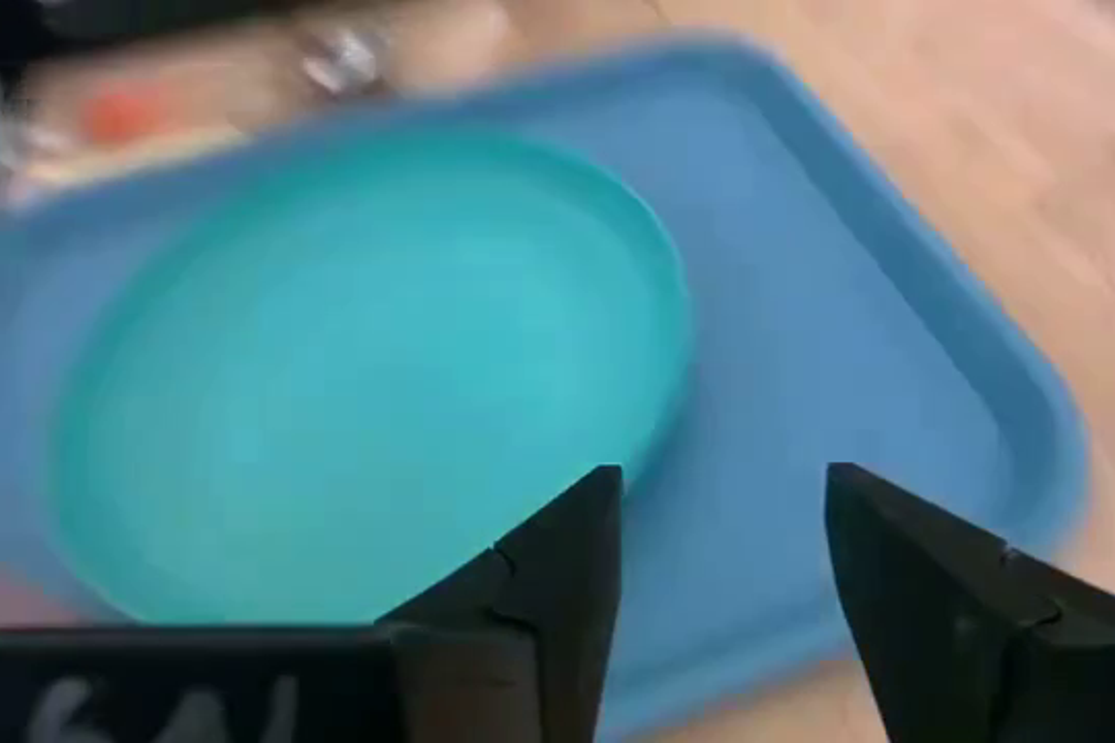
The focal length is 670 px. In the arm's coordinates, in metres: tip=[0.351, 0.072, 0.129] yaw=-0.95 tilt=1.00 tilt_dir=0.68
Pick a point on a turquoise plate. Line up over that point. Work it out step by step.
Turquoise plate: pixel (395, 347)
Going straight down, the gripper lands at: (728, 660)
Offset right in the picture: about -0.138 m
Offset up in the picture: about 0.135 m
Picture right, in the arm's axes = (cos(yaw), sin(yaw)) = (cos(-0.95), sin(-0.95)) = (0.582, -0.813)
Picture up, in the arm's axes = (-sin(yaw), cos(yaw)) = (0.813, 0.582)
Move = offset right * picture right + offset up * picture up = -0.138 * (0.582, -0.813) + 0.135 * (0.813, 0.582) = (0.029, 0.191) m
Goal = tip + move = (0.351, 0.072) + (0.029, 0.191) = (0.380, 0.263) m
Distance to move = sqrt(0.029^2 + 0.191^2) = 0.193 m
Lined up before the move (within 0.02 m)? 0.193 >= 0.02, so no
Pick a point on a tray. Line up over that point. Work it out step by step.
Tray: pixel (868, 368)
Going straight down, the gripper lands at: (728, 660)
Offset right in the picture: about 0.066 m
Offset up in the picture: about 0.121 m
Picture right, in the arm's axes = (cos(yaw), sin(yaw)) = (cos(-0.95), sin(-0.95)) = (0.582, -0.813)
Picture up, in the arm's axes = (-sin(yaw), cos(yaw)) = (0.813, 0.582)
Move = offset right * picture right + offset up * picture up = 0.066 * (0.582, -0.813) + 0.121 * (0.813, 0.582) = (0.137, 0.017) m
Goal = tip + move = (0.351, 0.072) + (0.137, 0.017) = (0.488, 0.089) m
Distance to move = sqrt(0.137^2 + 0.017^2) = 0.138 m
Lined up before the move (within 0.02 m)? 0.138 >= 0.02, so no
